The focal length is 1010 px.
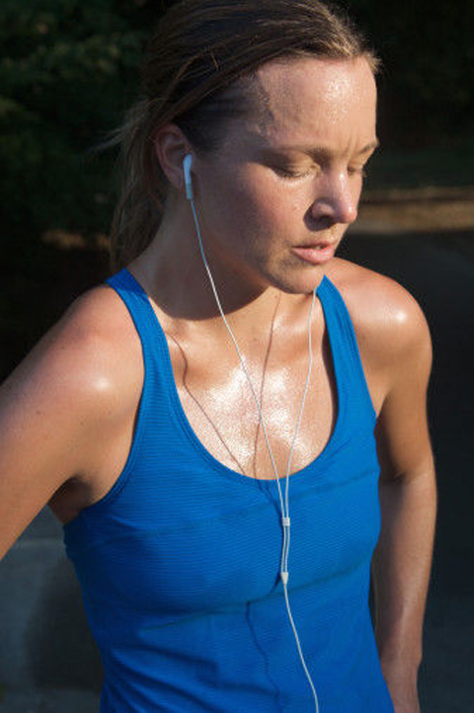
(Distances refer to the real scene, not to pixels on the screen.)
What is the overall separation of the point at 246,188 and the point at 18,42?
624 cm

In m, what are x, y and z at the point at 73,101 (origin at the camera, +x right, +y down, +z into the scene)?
(-1.24, -1.94, 7.69)

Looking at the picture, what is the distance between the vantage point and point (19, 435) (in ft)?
4.50

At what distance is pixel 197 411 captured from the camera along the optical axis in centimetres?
156

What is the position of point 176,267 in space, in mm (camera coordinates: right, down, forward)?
(-96, -142, 1605)

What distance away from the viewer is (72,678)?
3.83 m

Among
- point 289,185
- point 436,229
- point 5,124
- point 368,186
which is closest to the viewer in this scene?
point 289,185

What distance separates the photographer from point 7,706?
3682 millimetres

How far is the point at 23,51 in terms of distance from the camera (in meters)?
7.19

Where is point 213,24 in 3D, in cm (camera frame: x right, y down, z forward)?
(-3, -49, 149)

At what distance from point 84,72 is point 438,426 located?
335cm

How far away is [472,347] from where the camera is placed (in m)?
8.20

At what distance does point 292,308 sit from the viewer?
5.69ft

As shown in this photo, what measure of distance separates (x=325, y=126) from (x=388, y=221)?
15.2 metres

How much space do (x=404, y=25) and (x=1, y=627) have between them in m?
11.5

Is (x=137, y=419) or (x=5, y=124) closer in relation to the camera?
(x=137, y=419)

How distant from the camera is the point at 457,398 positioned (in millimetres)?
6969

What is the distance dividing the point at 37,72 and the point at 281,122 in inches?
224

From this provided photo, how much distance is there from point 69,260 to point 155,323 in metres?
11.6

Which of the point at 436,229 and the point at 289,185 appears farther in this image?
the point at 436,229

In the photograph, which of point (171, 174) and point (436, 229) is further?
point (436, 229)

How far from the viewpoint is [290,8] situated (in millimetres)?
1481

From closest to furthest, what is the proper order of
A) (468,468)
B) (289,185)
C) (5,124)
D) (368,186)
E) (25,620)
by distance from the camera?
(289,185) < (25,620) < (468,468) < (5,124) < (368,186)
